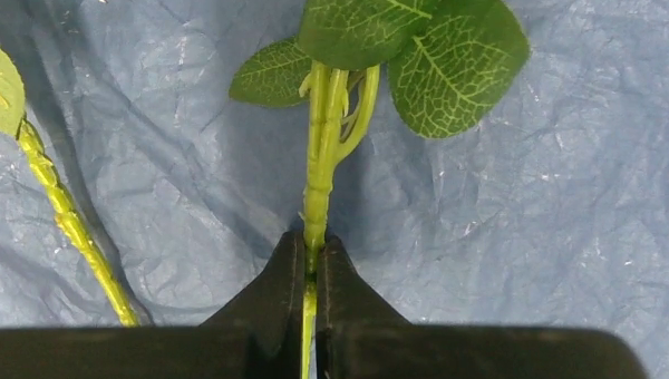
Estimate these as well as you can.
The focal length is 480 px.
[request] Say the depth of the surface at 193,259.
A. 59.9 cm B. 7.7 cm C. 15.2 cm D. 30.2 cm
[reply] C
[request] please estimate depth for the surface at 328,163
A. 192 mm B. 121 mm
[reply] B
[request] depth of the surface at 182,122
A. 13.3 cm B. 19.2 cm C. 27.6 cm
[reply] A
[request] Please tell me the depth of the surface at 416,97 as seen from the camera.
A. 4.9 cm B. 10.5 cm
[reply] B
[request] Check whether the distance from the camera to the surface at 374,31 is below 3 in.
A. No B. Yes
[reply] A
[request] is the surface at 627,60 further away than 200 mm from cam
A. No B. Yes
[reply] A
